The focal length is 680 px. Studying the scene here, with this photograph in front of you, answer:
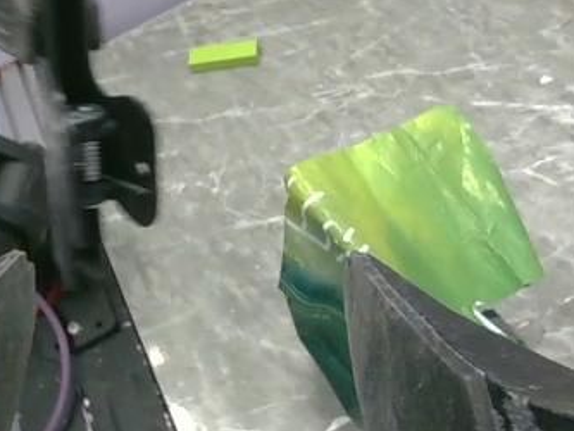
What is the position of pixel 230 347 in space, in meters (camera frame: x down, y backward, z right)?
(0.108, -0.561, -0.048)

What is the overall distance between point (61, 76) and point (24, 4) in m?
0.019

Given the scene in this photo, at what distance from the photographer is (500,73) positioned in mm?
657

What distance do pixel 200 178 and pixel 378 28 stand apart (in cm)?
24.7

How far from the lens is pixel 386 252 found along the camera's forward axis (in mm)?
374

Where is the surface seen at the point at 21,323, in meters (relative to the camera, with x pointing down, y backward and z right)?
(0.022, -0.132, -0.053)

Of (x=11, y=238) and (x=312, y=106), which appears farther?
(x=312, y=106)

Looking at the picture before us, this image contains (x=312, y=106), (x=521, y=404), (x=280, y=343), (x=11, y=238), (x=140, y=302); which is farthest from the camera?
(x=312, y=106)

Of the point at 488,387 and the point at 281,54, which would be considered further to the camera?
the point at 281,54

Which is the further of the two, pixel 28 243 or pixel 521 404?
pixel 28 243

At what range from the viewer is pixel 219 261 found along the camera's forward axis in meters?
0.604

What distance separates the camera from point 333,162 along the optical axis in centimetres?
41.0

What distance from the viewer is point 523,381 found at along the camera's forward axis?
0.083 meters

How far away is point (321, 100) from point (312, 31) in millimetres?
98

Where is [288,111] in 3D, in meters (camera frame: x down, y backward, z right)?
(-0.104, -0.677, 0.001)

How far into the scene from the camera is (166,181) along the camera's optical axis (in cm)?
65.9

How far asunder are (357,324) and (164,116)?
597mm

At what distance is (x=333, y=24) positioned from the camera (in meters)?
0.728

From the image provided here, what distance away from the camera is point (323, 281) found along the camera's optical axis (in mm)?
411

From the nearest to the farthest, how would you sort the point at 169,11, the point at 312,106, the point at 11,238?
the point at 11,238 → the point at 312,106 → the point at 169,11

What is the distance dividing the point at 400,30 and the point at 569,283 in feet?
1.010

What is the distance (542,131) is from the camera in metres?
0.616

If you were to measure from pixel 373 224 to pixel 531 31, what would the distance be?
391 mm
